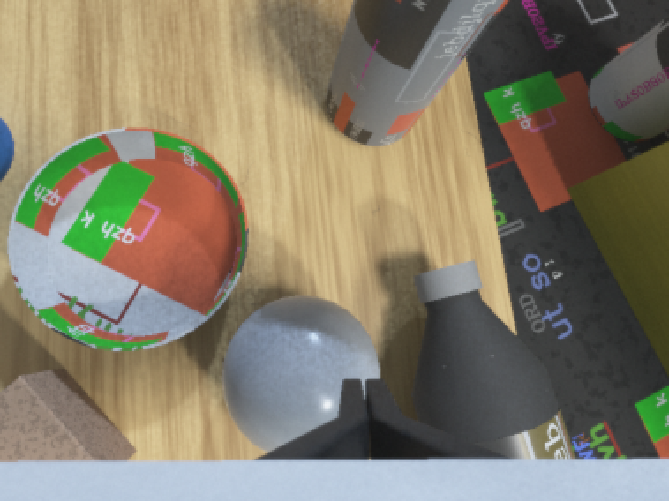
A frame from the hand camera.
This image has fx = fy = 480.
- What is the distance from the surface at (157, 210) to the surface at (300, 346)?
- 11 cm
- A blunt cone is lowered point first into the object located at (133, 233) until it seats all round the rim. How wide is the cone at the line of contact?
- 10 cm
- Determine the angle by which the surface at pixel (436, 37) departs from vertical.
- 0 deg
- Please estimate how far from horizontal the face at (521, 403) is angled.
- 6 deg
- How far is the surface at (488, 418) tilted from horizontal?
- 23 deg
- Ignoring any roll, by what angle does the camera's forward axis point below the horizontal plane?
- 76 deg
